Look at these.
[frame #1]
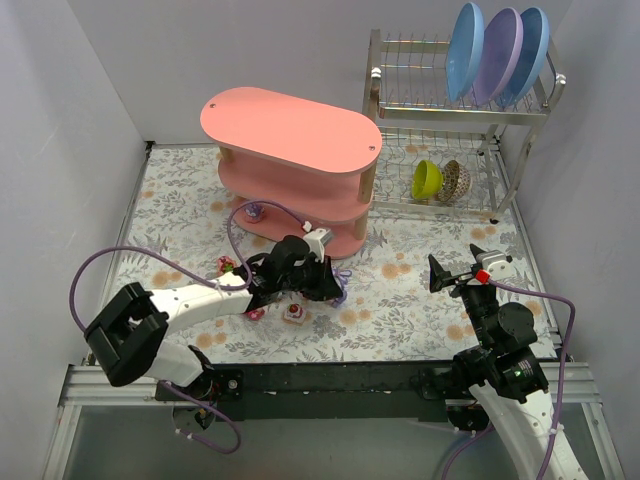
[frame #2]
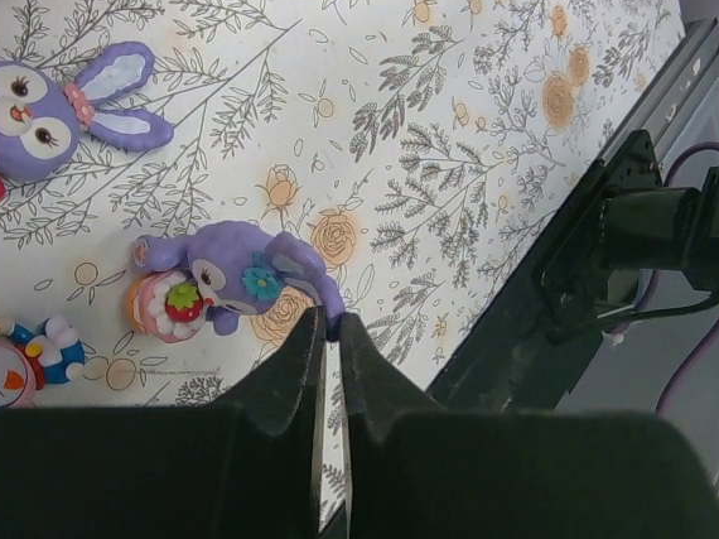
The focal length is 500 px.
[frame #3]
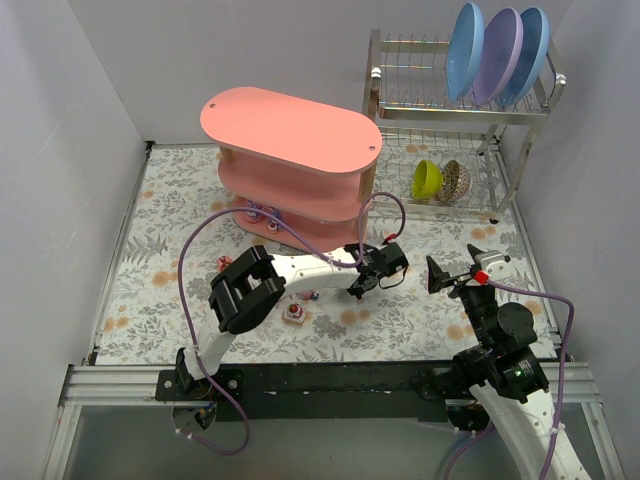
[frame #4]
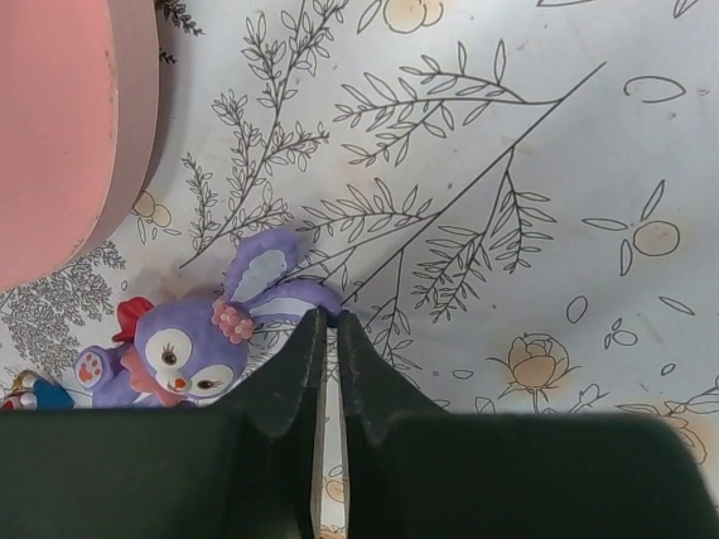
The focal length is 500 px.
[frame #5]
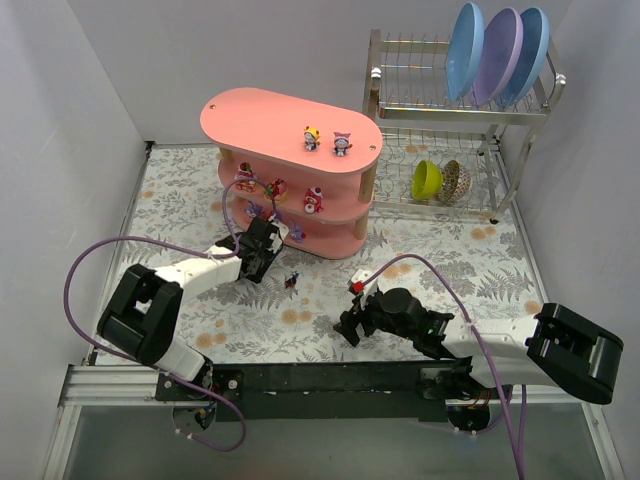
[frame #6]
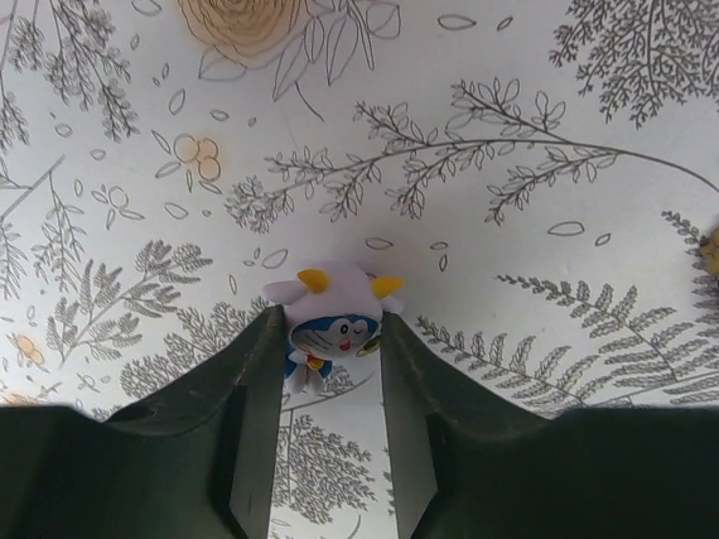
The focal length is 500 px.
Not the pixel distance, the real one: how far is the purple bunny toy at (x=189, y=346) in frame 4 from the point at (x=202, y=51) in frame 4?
8.3 cm
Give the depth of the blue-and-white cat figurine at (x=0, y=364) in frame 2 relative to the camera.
14.7 cm
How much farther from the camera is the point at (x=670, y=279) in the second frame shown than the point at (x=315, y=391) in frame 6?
32.0 cm
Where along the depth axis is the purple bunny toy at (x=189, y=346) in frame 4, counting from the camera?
14.4 cm
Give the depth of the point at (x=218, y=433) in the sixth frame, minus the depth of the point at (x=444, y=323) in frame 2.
-26.5 cm
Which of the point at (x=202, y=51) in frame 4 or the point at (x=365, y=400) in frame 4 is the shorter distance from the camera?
the point at (x=365, y=400) in frame 4
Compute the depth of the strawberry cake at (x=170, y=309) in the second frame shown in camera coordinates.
17.5 cm
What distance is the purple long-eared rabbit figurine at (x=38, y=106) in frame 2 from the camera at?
14.3 cm
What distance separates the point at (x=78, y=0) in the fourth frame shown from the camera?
10.1 cm
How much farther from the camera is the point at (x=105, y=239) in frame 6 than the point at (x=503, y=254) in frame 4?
5.1 cm
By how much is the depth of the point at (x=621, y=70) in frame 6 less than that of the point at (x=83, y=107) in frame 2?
4.8 cm
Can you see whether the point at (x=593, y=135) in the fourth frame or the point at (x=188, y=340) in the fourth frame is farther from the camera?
the point at (x=188, y=340) in the fourth frame
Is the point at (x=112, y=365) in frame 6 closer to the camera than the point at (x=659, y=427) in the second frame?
no
